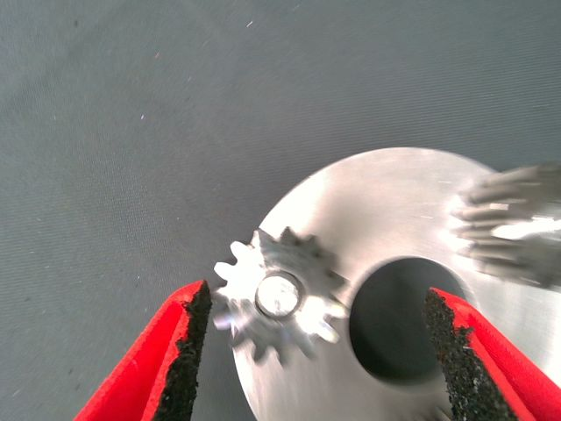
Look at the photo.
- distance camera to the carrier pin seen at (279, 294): 4 inches
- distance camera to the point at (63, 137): 5 inches
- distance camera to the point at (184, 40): 5 inches
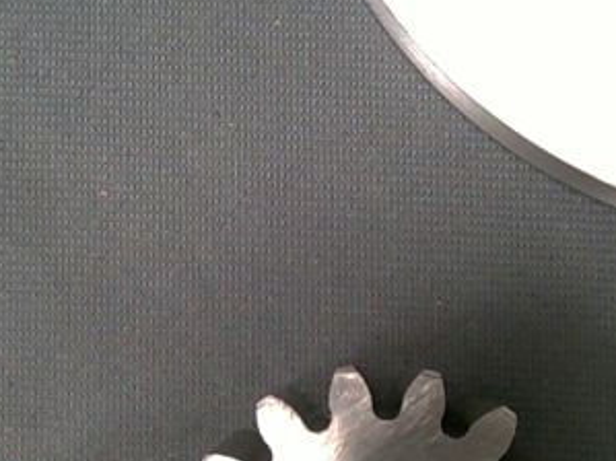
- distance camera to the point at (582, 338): 4 inches
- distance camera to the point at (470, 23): 4 inches
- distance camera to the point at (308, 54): 4 inches
